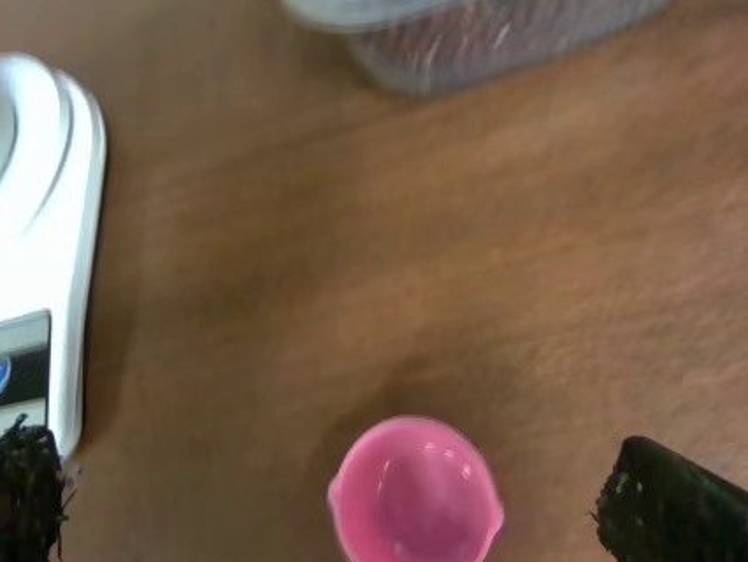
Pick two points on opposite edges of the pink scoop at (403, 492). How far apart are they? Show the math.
Real span ≈ 4.7 cm
Edges: (329, 492), (496, 492)
Span in pixels = 496 - 329 = 167 px
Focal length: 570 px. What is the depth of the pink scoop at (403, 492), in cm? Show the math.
Depth = focal length · real span / span in pixels = 570 · 4.7 / 167 = 16.0 cm
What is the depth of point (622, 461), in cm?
9.4
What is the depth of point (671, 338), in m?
0.171
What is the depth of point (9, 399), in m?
0.235
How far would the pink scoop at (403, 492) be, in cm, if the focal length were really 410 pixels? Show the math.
Depth = focal length · real span / span in pixels = 410 · 4.7 / 167 = 11.5 cm
